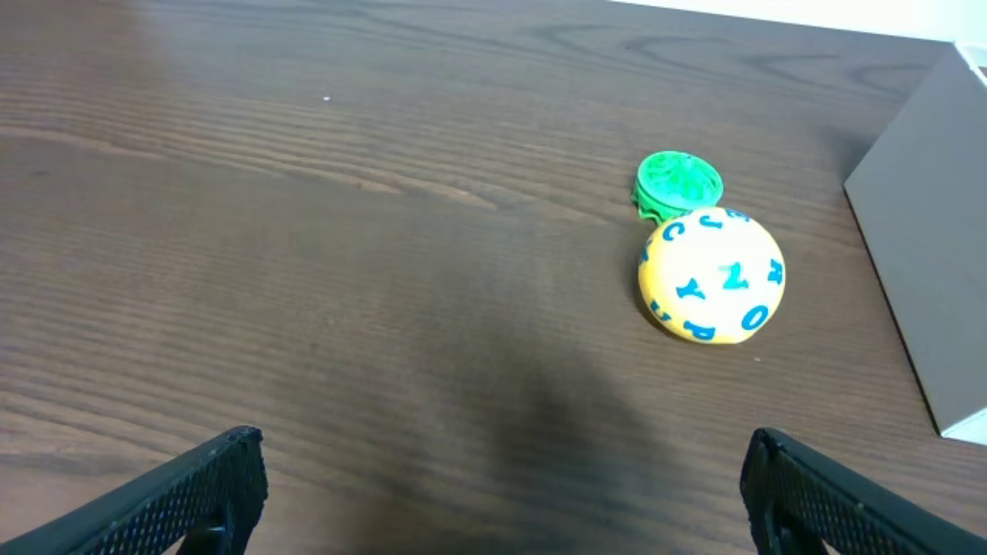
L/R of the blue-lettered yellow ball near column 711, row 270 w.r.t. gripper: Right.
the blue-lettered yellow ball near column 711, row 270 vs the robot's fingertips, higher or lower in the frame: Higher.
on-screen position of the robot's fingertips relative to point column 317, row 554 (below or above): Above.
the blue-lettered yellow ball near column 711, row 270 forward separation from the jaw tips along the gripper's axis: 124 mm.
